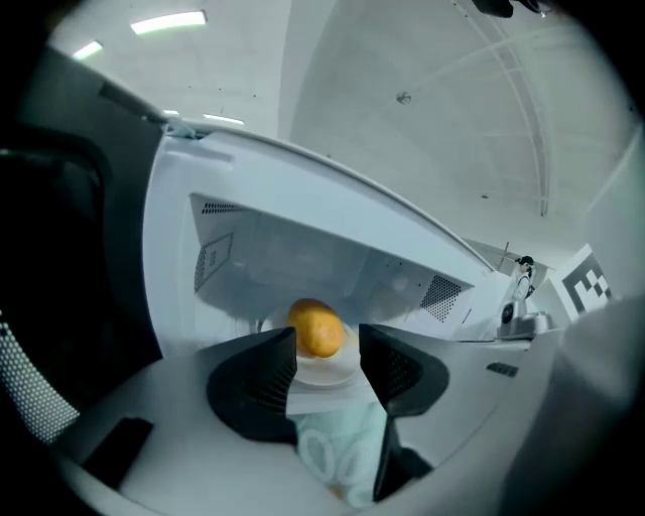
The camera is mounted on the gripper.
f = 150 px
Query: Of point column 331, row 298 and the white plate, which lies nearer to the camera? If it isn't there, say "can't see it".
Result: the white plate
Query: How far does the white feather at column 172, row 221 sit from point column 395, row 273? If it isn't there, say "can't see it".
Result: can't see it
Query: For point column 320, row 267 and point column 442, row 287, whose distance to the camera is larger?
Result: point column 320, row 267
